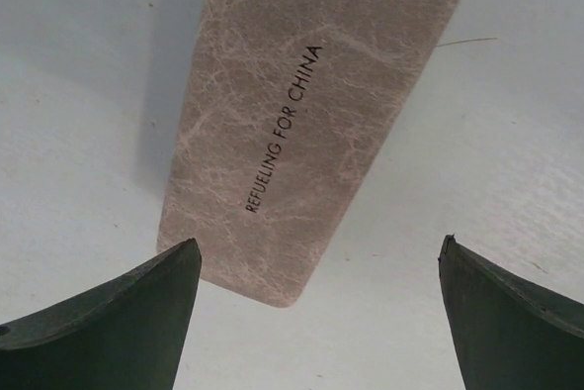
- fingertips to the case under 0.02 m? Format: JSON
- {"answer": false}
